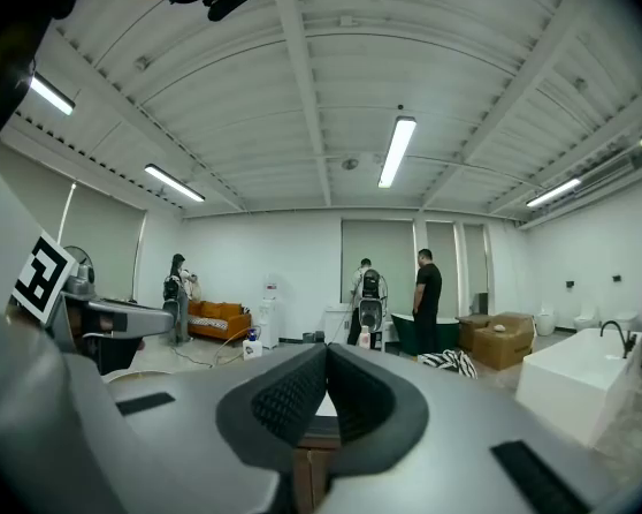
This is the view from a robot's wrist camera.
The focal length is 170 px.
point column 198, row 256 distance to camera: 3.6 metres
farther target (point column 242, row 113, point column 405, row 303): point column 405, row 303
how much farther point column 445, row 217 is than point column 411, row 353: 0.8 metres
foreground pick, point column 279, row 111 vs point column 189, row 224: point column 279, row 111
